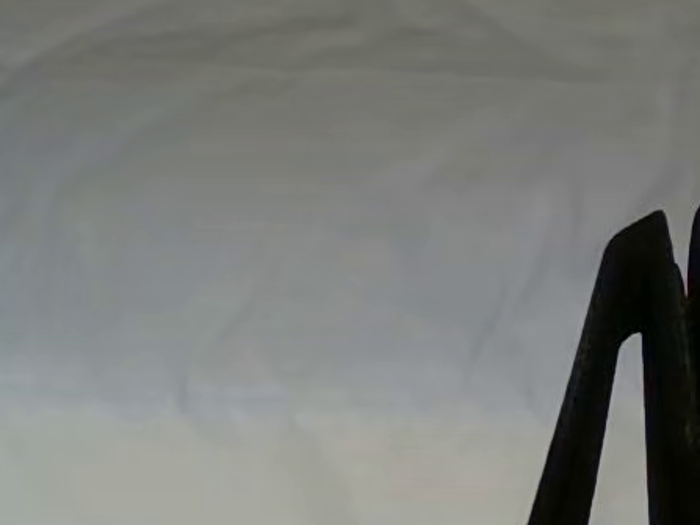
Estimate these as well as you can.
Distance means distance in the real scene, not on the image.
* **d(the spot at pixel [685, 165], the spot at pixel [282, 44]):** 20 cm
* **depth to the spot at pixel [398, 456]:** 36 cm
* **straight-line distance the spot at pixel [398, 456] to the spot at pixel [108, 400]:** 11 cm
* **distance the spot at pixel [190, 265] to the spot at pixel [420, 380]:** 10 cm
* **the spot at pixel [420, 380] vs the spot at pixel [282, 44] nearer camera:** the spot at pixel [420, 380]
